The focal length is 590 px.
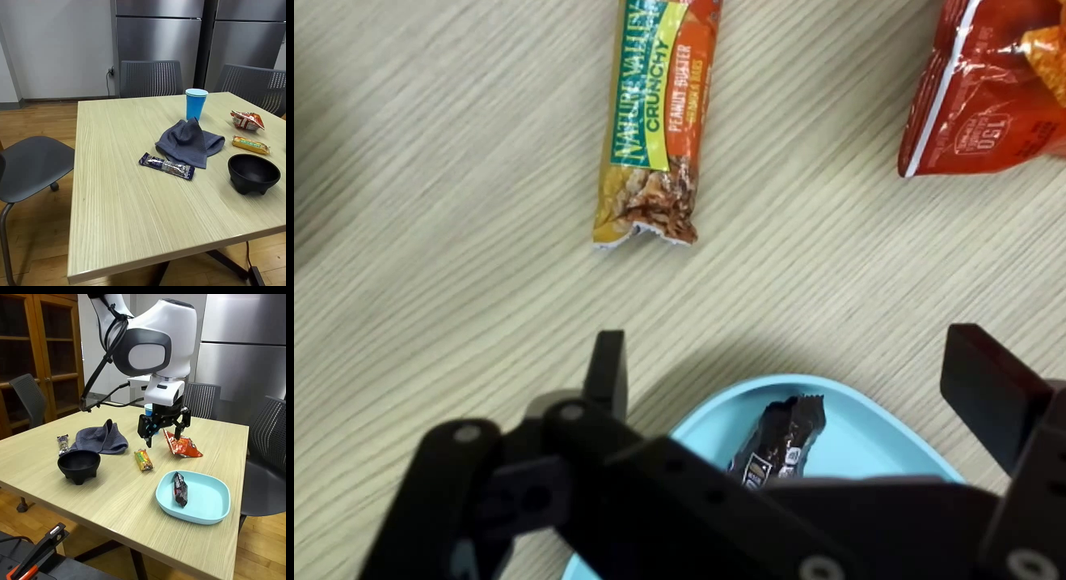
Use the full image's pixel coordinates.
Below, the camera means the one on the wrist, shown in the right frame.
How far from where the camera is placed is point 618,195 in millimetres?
244

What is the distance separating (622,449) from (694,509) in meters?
0.02

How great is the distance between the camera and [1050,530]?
2.95 inches

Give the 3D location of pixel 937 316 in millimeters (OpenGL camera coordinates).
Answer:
(127, -13, -292)

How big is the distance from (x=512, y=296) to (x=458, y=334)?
0.03 m

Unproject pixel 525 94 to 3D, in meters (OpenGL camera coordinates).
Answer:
(-0.068, 0.085, -0.255)

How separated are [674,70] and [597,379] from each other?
152 mm

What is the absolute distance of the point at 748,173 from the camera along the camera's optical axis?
27.1cm

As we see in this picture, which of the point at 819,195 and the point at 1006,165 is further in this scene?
the point at 819,195

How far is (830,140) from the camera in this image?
27.4cm

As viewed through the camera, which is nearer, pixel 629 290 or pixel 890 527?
pixel 890 527

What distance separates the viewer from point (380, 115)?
0.25 m

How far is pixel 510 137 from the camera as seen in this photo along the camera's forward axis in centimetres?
25.7

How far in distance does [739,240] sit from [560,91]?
10.3 cm

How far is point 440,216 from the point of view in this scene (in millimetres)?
257

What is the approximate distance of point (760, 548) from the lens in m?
0.07

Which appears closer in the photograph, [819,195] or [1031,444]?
[1031,444]
